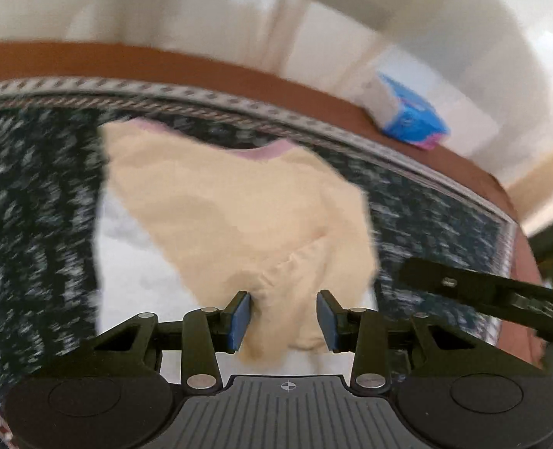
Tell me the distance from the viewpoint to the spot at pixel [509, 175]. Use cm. 64 centimetres from the camera.
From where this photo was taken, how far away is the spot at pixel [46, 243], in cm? It's 14 centimetres away.
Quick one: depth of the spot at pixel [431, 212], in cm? Close to 34 centimetres.
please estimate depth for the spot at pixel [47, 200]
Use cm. Depth: 15 centimetres.
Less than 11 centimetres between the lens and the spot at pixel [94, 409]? yes
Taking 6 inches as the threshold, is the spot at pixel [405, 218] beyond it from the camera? yes
